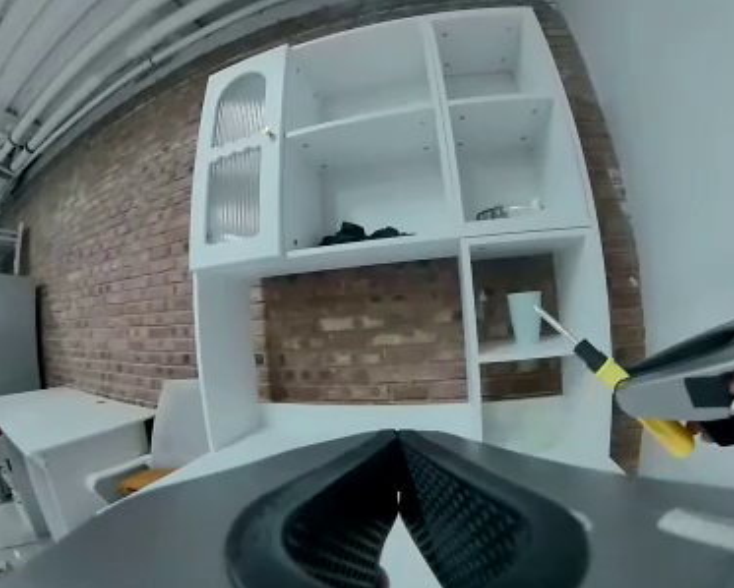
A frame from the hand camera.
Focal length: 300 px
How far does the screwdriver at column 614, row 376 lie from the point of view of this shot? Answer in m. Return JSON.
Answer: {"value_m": 0.163}
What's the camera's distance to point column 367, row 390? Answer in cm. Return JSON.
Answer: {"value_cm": 96.5}
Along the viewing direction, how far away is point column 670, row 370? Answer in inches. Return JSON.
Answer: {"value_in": 4.8}
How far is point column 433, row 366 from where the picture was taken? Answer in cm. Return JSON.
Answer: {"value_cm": 90.6}
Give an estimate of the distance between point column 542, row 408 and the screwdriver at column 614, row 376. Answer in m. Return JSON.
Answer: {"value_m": 0.670}
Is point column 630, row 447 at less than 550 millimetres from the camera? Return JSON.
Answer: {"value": false}
